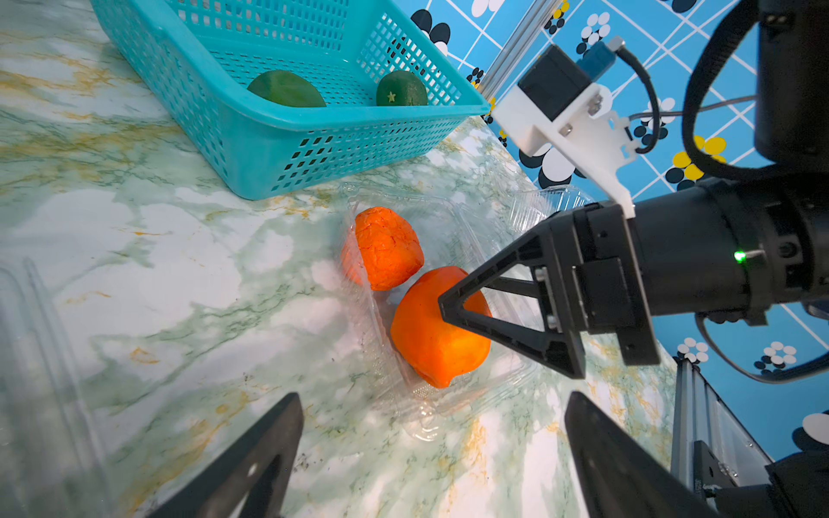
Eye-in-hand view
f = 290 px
(1) Suppose the image is mirrored so that its top and bottom trade places. Is the green fruit at (280, 87) then on the left or right side?
(a) left
(b) right
Solution: a
(2) Seen from the camera, does reaching the orange at (444, 351) from its right put the hand between the green fruit at (280, 87) and the orange at (444, 351)?
(a) yes
(b) no
Solution: b
(3) With scissors working down from the picture's top, which of the green fruit at (280, 87) or the orange at (444, 351) do they reach first?
(a) the green fruit
(b) the orange
Solution: a
